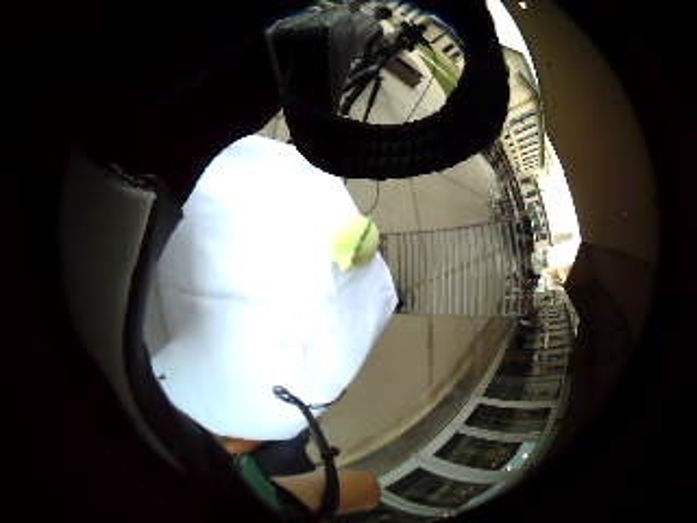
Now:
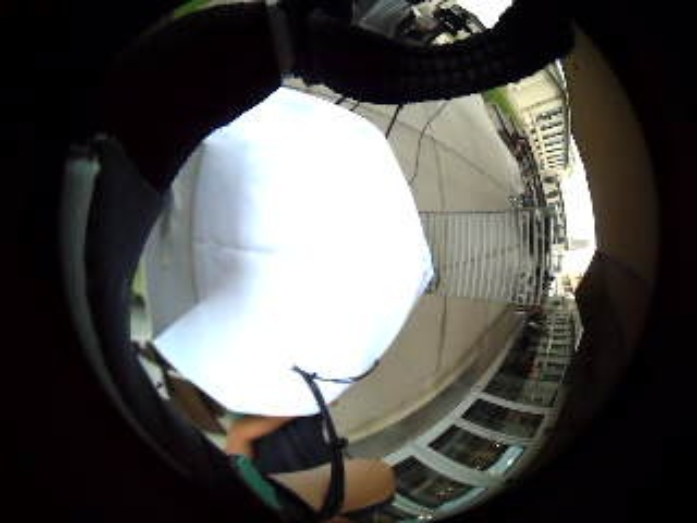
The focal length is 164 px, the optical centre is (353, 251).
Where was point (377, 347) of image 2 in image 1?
[346, 377]
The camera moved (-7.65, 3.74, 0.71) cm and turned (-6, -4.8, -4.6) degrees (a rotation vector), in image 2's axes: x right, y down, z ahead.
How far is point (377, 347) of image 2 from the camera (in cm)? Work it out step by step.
In image 1: (346, 377)
Lens distortion: too large to triangulate
Depth ≈ 40.2 cm
